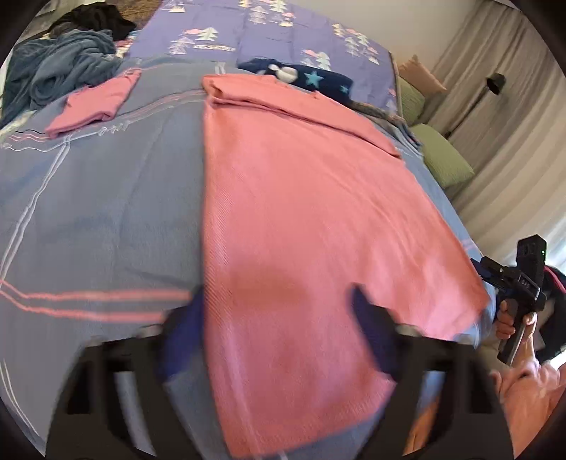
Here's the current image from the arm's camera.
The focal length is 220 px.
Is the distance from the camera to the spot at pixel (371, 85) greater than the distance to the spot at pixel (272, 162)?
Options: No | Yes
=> Yes
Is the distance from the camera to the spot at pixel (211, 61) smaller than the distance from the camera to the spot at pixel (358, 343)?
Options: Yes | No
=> No
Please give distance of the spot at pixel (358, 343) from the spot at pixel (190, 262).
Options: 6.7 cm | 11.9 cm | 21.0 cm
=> 11.9 cm
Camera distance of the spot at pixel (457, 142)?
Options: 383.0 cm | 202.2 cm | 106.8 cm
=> 106.8 cm
